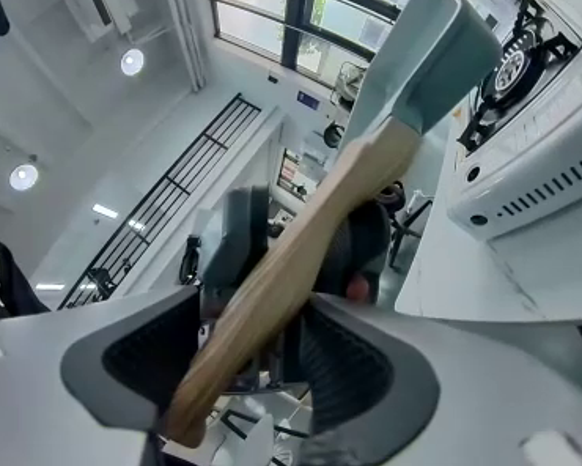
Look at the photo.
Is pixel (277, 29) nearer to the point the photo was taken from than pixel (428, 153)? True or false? false
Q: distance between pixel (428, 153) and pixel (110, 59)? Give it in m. 6.04 m
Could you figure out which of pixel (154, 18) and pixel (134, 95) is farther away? pixel (134, 95)
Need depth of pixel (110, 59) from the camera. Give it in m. 3.20 m
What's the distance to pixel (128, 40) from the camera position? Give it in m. 2.87 m
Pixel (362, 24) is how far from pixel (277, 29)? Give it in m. 1.62 m
